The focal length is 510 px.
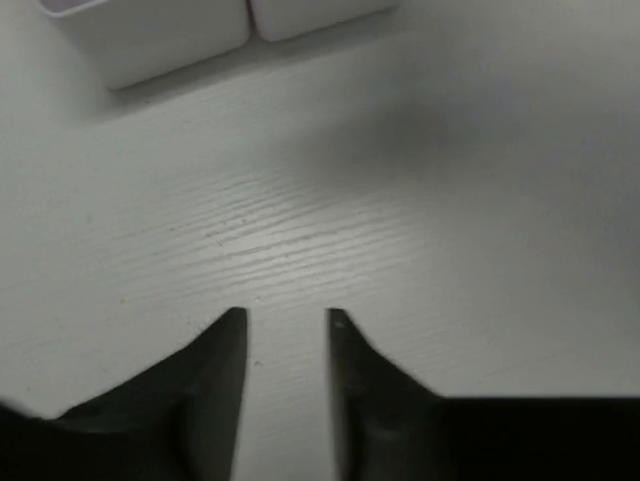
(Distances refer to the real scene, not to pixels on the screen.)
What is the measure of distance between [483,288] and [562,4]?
178 millimetres

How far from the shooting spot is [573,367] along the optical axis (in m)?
0.26

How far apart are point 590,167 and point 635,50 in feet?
0.26

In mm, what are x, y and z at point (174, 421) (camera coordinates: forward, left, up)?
(68, 20, -25)

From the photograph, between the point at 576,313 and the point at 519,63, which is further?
the point at 519,63

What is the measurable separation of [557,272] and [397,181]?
98 mm

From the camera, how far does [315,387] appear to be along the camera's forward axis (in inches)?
10.23

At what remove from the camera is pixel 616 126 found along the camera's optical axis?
11.44 inches

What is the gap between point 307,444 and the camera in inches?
10.00

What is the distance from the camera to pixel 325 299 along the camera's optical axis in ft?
0.88

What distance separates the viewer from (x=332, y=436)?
0.26m

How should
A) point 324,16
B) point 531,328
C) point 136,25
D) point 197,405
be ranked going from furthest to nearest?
point 324,16
point 531,328
point 136,25
point 197,405

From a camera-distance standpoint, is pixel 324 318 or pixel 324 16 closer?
pixel 324 318

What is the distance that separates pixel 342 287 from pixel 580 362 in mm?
130

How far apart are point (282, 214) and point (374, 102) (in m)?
0.08

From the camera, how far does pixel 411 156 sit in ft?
0.94

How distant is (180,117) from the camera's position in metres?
0.29

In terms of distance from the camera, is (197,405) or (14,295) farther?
(14,295)

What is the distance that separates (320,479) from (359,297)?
95mm

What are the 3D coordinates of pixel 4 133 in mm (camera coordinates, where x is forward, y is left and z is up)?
(287, 183, 62)

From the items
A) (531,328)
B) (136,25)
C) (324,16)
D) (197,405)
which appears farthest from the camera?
(324,16)

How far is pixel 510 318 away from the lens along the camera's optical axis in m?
0.27

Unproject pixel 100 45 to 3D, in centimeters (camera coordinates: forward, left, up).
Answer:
(25.0, 10.9, 9.7)
